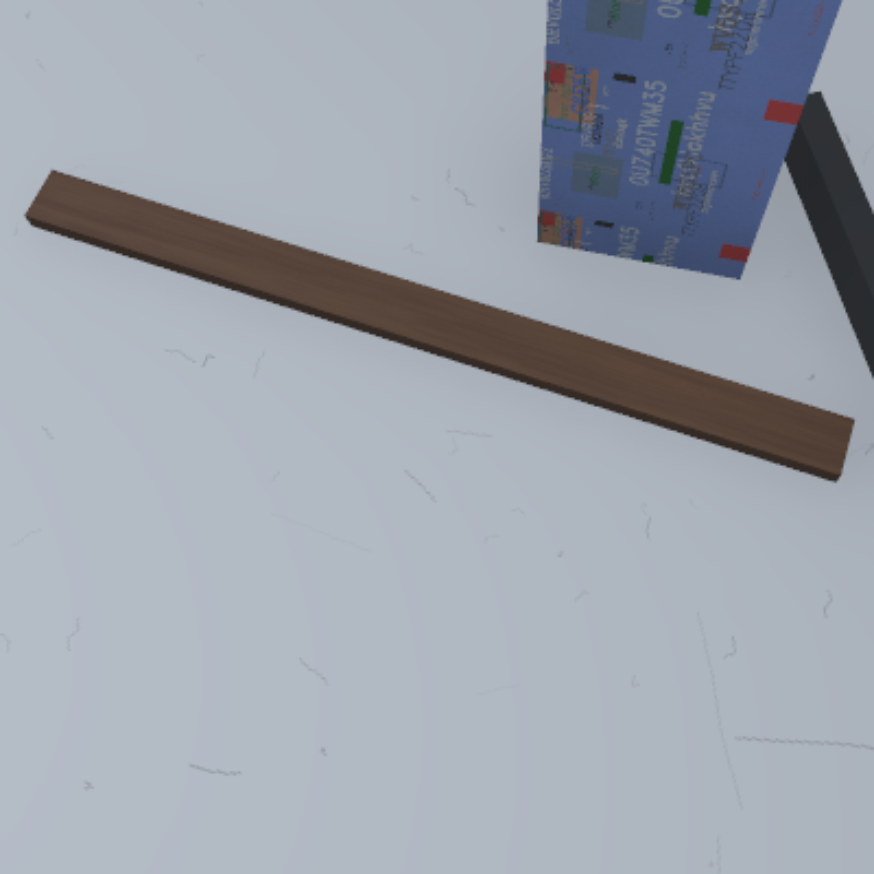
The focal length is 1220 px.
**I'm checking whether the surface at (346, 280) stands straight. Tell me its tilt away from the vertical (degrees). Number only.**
90

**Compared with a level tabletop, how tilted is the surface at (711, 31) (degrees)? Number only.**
90

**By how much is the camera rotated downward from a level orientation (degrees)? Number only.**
69

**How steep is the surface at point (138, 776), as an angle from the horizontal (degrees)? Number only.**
0

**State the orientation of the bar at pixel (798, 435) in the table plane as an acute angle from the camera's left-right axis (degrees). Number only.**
20

